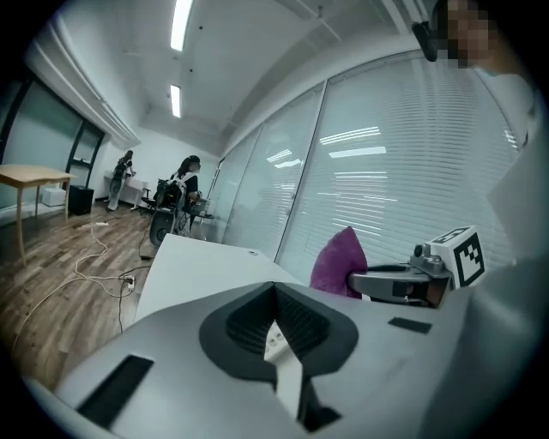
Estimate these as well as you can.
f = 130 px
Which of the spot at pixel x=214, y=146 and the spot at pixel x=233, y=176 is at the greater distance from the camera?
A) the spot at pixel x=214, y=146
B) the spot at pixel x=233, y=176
A
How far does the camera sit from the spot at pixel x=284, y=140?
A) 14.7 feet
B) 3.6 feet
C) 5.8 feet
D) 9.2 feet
B
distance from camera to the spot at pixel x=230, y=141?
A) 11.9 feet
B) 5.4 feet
A
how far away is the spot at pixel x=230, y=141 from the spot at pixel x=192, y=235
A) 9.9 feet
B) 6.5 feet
A
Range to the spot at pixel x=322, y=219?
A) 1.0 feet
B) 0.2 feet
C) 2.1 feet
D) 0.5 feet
C
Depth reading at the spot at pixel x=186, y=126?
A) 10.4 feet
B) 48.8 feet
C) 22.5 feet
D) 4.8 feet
A
